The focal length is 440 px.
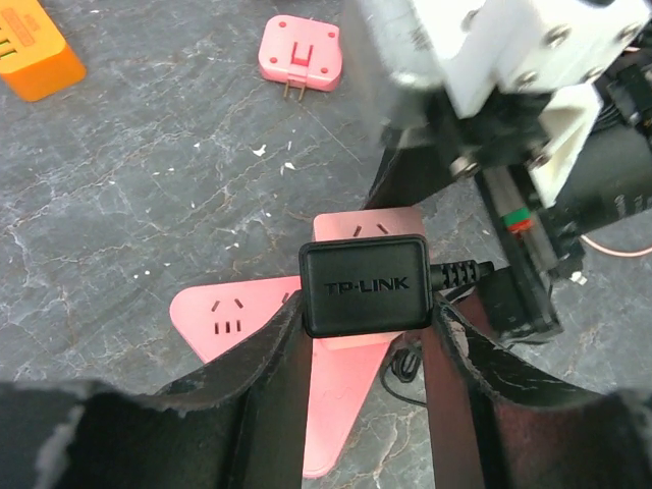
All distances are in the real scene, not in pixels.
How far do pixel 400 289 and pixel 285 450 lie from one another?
4.7 cm

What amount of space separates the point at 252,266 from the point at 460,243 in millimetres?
154

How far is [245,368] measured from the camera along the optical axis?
87 millimetres

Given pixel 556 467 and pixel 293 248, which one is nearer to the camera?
pixel 556 467

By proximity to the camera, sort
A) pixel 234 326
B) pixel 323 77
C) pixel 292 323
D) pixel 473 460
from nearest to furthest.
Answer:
pixel 473 460 < pixel 292 323 < pixel 234 326 < pixel 323 77

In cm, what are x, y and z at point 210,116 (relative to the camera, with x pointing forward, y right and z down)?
(34.8, -8.7, -9.8)

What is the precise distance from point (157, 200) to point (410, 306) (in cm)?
25.9

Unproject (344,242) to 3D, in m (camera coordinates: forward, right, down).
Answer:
(0.116, 0.005, 0.000)

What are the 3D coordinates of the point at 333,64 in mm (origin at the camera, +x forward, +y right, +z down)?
(347, 7, -141)

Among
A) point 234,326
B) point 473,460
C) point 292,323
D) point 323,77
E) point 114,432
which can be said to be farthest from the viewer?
point 323,77

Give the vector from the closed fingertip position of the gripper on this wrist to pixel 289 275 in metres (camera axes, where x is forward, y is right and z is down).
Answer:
(0.165, -0.039, 0.003)

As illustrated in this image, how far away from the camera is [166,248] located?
0.316m

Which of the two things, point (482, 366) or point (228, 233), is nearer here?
point (482, 366)

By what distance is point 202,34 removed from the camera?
1.215 feet

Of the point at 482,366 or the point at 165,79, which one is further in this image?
the point at 165,79

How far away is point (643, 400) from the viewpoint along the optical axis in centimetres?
3.1

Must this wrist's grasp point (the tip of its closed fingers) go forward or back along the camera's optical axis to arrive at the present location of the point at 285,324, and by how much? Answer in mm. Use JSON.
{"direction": "back", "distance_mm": 36}

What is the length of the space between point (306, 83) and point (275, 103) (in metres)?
0.029

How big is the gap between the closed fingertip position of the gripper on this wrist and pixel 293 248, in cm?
17.6

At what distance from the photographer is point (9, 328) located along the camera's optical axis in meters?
0.297

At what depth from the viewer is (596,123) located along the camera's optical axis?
14.8 centimetres

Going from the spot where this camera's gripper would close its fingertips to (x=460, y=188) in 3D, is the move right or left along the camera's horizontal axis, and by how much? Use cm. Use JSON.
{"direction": "right", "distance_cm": 9.2}

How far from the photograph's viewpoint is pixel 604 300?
0.318 m

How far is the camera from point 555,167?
14.3cm

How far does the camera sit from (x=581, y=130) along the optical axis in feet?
0.444

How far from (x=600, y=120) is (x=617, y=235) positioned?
235 mm

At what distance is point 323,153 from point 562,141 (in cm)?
22.3
